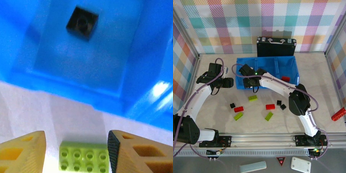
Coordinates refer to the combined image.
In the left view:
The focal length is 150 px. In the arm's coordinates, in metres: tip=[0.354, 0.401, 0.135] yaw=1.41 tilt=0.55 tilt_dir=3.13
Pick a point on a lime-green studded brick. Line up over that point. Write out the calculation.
Lime-green studded brick: pixel (84, 160)
Where the gripper would land: (84, 114)
Offset right in the image ≈ -0.001 m
Offset up in the image ≈ -0.056 m
Image right, in the arm's axes = (cos(yaw), sin(yaw)) = (cos(1.41), sin(1.41)) = (0.160, 0.987)
Image up, in the arm's axes = (-sin(yaw), cos(yaw)) = (-0.987, 0.160)
Move = offset right × image right + offset up × image up = -0.001 × (0.160, 0.987) + (-0.056) × (-0.987, 0.160) = (0.055, -0.010) m
Goal = tip + move = (0.354, 0.401) + (0.055, -0.010) = (0.409, 0.391) m
Distance to move = √(0.055² + (-0.010)²) = 0.056 m
Lined up before the move (within 0.02 m)? 0.056 ≥ 0.02, so no
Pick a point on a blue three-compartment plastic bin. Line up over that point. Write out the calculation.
Blue three-compartment plastic bin: pixel (69, 87)
Where the gripper would land: (84, 114)
Offset right in the image ≈ -0.014 m
Offset up in the image ≈ 0.035 m
Image right, in the arm's axes = (cos(yaw), sin(yaw)) = (cos(1.41), sin(1.41)) = (0.160, 0.987)
Image up, in the arm's axes = (-sin(yaw), cos(yaw)) = (-0.987, 0.160)
Move = offset right × image right + offset up × image up = -0.014 × (0.160, 0.987) + 0.035 × (-0.987, 0.160) = (-0.037, -0.008) m
Goal = tip + move = (0.354, 0.401) + (-0.037, -0.008) = (0.317, 0.393) m
Distance to move = √((-0.037)² + (-0.008)²) = 0.038 m
Lined up before the move (within 0.02 m)? 0.038 ≥ 0.02, so no
